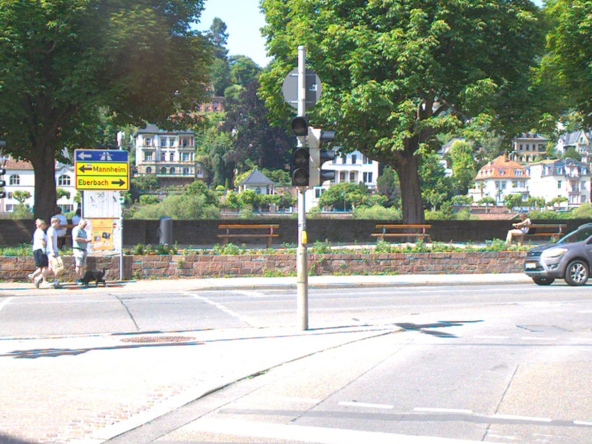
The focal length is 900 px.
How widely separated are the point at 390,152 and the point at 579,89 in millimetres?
9203

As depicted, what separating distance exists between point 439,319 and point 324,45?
19829 millimetres

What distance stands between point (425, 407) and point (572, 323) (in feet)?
25.5

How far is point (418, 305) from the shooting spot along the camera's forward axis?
18.1m

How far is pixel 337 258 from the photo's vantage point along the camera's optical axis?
90.6ft

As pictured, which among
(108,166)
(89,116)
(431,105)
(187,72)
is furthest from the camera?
(431,105)

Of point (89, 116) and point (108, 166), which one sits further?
point (89, 116)

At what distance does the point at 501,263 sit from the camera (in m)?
29.1

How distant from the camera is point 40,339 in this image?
42.3 ft

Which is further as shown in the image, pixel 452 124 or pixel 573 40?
pixel 573 40

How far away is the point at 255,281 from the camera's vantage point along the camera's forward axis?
25.5 m

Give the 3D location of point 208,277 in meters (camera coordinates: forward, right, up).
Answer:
(26.52, -2.56, -1.57)

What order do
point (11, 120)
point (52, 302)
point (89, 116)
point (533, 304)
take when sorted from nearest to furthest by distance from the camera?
point (533, 304) < point (52, 302) < point (11, 120) < point (89, 116)

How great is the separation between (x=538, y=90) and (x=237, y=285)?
55.3ft

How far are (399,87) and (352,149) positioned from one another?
9.28 ft

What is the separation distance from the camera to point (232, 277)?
2667 cm

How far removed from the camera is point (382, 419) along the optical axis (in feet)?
25.0

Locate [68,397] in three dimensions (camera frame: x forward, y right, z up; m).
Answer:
(8.06, -2.04, -1.50)

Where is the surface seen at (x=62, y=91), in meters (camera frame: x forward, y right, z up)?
(27.78, -7.18, 3.82)

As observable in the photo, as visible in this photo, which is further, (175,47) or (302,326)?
(175,47)

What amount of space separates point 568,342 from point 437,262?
51.2ft

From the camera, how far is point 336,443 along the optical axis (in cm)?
680

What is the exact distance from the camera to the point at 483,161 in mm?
33101
